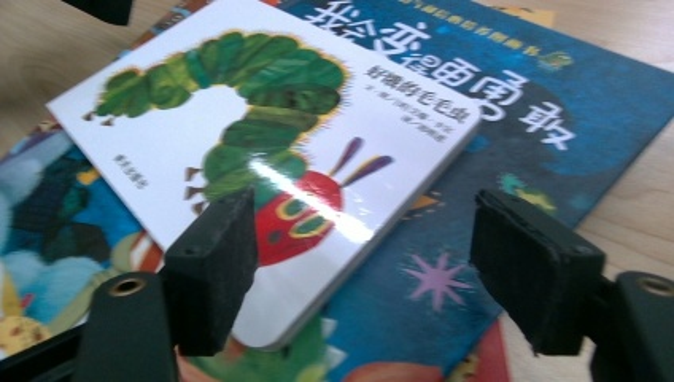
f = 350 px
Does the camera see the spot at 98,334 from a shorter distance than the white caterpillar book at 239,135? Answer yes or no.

yes

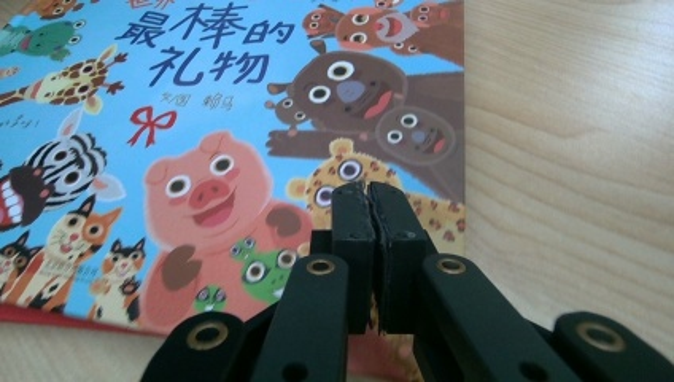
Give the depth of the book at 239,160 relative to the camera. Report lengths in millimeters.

Looks like 136 mm.

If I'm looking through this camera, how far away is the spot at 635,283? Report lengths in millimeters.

About 115 mm from the camera.

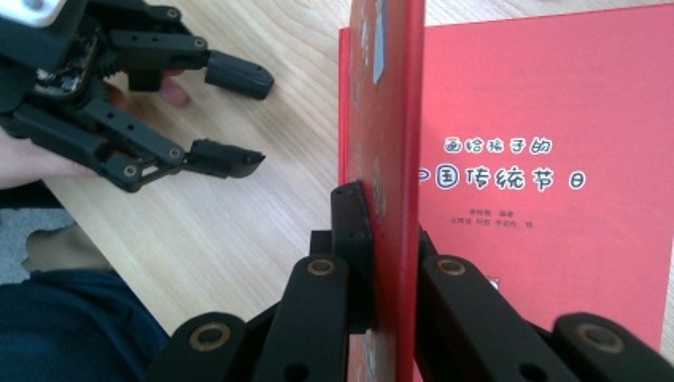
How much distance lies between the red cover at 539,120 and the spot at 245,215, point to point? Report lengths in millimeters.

About 195 mm, straight-line.

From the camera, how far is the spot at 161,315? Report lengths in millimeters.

That's 281 mm.

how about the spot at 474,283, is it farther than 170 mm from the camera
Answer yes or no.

no

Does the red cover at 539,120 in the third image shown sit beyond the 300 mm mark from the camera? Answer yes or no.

no

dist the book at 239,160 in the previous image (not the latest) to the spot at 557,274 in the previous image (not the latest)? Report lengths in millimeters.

Roughly 123 mm.

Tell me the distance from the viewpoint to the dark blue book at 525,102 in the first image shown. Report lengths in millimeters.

The dark blue book at 525,102 in the first image shown sits about 155 mm away.

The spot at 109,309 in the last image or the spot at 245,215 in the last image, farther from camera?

The spot at 109,309 in the last image.

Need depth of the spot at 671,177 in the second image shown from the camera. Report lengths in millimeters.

Its depth is about 132 mm.

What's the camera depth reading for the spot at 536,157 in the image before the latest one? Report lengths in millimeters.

Close to 144 mm.

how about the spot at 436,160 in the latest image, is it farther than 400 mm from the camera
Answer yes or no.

no

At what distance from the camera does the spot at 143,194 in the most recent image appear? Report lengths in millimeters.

274 mm from the camera.

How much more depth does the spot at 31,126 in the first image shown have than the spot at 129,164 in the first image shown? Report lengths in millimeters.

Close to 93 mm.

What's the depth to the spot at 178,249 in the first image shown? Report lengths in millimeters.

I'd say 65 mm.

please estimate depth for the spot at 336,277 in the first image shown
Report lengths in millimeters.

Around 115 mm.

